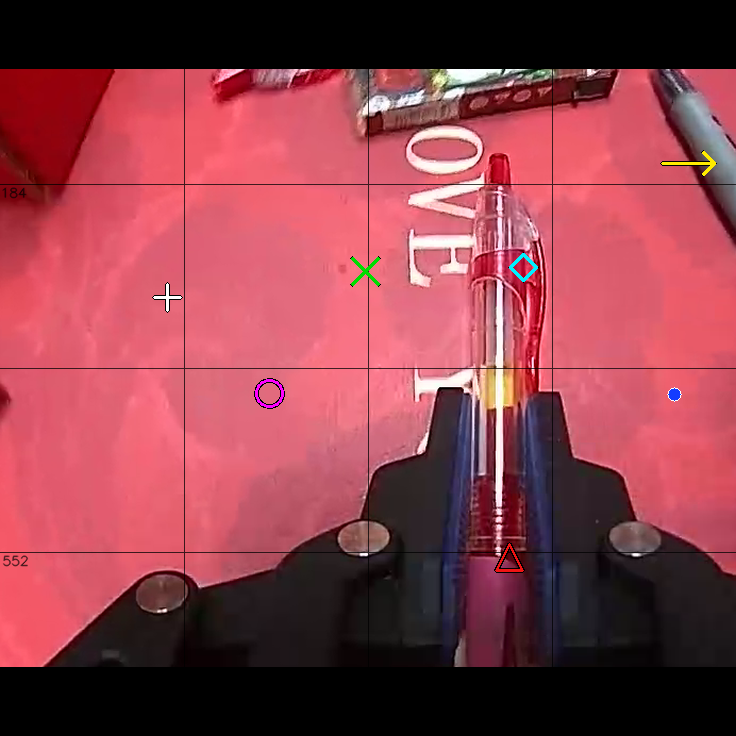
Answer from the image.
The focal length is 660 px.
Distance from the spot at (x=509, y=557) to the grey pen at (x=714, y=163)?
Approximately 4.1 inches.

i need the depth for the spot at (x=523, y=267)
Approximately 5.2 inches.

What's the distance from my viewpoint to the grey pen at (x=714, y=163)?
Approximately 5.3 inches.

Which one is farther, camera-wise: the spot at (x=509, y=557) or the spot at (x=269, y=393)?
The spot at (x=269, y=393).

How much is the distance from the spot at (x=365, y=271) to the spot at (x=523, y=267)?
Approximately 1.4 inches.

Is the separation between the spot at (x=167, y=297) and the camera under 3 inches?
Nope.

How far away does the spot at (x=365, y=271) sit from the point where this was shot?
Approximately 5.6 inches.

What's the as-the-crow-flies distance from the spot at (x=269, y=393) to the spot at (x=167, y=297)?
Approximately 1.3 inches.

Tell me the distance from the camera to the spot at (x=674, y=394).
Approximately 5.1 inches.

